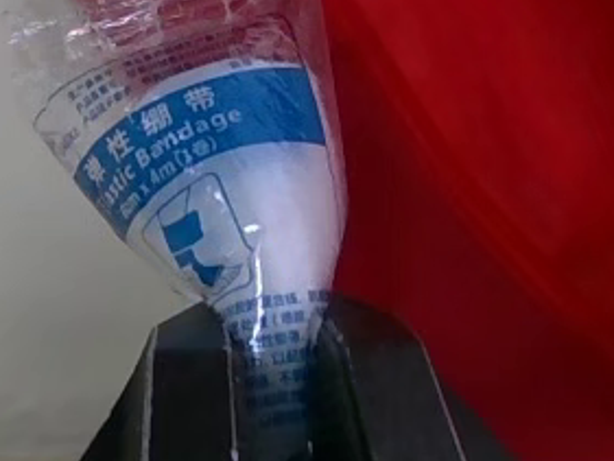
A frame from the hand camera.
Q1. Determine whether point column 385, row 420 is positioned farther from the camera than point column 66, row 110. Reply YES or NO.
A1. NO

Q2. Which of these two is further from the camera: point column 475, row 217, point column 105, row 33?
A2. Point column 475, row 217

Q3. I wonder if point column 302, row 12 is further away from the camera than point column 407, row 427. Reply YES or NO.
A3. YES

